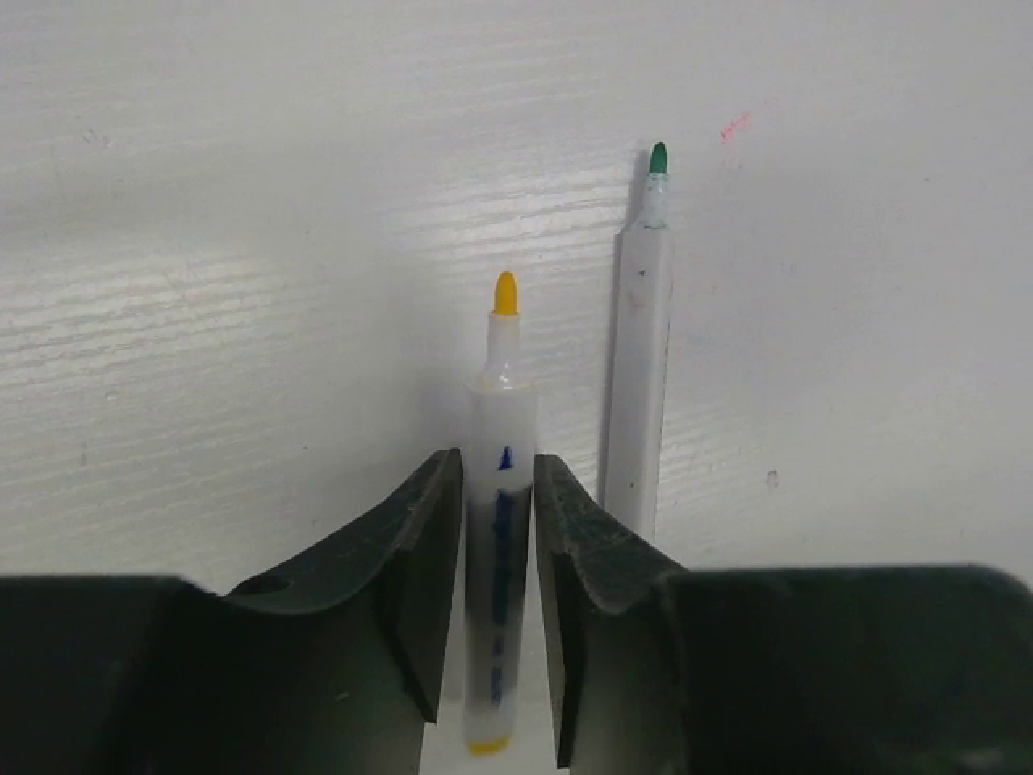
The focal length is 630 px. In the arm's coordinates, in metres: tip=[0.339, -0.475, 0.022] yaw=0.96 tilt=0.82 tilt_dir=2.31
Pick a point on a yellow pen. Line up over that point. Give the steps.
Yellow pen: pixel (497, 406)
Going straight down, the gripper lands at: (496, 465)
Offset right in the picture ≈ -0.001 m
Offset up in the picture ≈ 0.015 m
Picture right, in the arm's axes = (cos(yaw), sin(yaw)) = (cos(0.96), sin(0.96)) = (0.574, 0.819)
Picture up, in the arm's axes = (-sin(yaw), cos(yaw)) = (-0.819, 0.574)
Move = offset right × picture right + offset up × picture up = -0.001 × (0.574, 0.819) + 0.015 × (-0.819, 0.574) = (-0.013, 0.008) m
Goal = tip + move = (0.339, -0.475) + (-0.013, 0.008) = (0.326, -0.467) m
Length of the move = √((-0.013)² + 0.008²) = 0.015 m
Lined up already (within 0.02 m)? 0.015 < 0.02, so yes
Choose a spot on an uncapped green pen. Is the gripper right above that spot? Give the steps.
Uncapped green pen: pixel (641, 389)
Going straight down, the gripper lands at: (496, 465)
Offset right in the picture ≈ 0.035 m
Offset up in the picture ≈ 0.017 m
Picture right, in the arm's axes = (cos(yaw), sin(yaw)) = (cos(0.96), sin(0.96)) = (0.574, 0.819)
Picture up, in the arm's axes = (-sin(yaw), cos(yaw)) = (-0.819, 0.574)
Move = offset right × picture right + offset up × picture up = 0.035 × (0.574, 0.819) + 0.017 × (-0.819, 0.574) = (0.006, 0.038) m
Goal = tip + move = (0.339, -0.475) + (0.006, 0.038) = (0.345, -0.437) m
Length of the move = √(0.006² + 0.038²) = 0.038 m
Lined up (within 0.02 m)? 0.038 ≥ 0.02, so no
